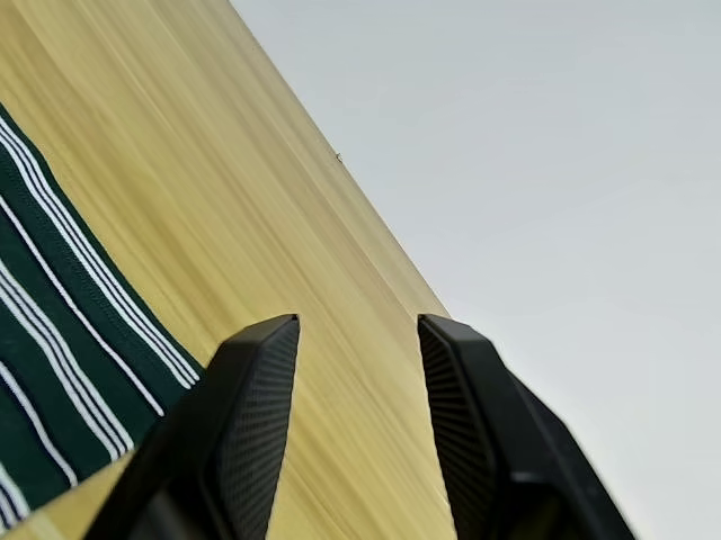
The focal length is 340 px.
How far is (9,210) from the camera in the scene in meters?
0.149

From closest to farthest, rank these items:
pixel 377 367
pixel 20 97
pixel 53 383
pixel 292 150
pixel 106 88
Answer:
pixel 53 383, pixel 20 97, pixel 106 88, pixel 377 367, pixel 292 150

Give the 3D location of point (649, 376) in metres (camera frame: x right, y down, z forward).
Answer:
(0.487, 0.144, 0.576)

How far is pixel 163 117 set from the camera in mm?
286

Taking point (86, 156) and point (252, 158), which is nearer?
point (86, 156)

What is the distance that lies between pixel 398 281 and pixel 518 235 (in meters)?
0.234

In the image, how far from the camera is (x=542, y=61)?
0.524 meters

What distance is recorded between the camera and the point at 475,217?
24.07 inches

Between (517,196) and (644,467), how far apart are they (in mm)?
535

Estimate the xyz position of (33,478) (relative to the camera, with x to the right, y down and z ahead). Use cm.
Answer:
(-10.6, 6.1, 10.8)

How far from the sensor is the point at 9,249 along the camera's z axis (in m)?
0.140

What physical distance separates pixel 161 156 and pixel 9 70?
90 millimetres

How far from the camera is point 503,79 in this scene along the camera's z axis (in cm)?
54.6

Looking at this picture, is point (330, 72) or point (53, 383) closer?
point (53, 383)

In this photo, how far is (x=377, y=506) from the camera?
0.752ft

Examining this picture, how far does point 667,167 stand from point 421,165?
1.205 feet

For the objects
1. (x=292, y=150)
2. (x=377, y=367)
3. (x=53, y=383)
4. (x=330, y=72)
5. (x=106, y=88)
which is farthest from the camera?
(x=330, y=72)

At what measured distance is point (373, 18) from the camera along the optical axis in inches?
22.86

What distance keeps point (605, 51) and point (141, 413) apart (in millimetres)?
699

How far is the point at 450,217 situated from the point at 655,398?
18.33 inches

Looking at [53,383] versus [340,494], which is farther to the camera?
[340,494]

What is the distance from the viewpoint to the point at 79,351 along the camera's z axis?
14.0 centimetres

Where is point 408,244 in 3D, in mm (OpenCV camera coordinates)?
(92, -90, 662)
